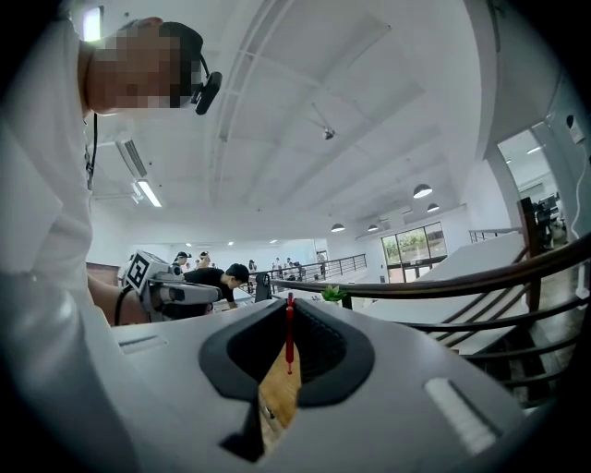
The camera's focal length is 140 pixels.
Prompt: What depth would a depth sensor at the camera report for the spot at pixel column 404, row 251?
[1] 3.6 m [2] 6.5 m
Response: [2]

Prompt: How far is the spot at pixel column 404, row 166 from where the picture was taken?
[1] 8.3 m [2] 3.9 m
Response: [2]

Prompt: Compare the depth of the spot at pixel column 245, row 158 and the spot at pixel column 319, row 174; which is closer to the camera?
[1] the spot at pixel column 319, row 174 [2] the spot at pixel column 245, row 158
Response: [2]

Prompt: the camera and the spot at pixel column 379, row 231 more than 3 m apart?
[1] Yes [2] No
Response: [1]

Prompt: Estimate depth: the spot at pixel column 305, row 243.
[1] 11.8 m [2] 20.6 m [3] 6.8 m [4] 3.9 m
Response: [3]

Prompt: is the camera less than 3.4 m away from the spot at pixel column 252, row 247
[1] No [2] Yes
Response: [1]

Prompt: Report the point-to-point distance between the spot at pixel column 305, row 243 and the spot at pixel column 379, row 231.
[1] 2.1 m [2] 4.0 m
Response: [2]

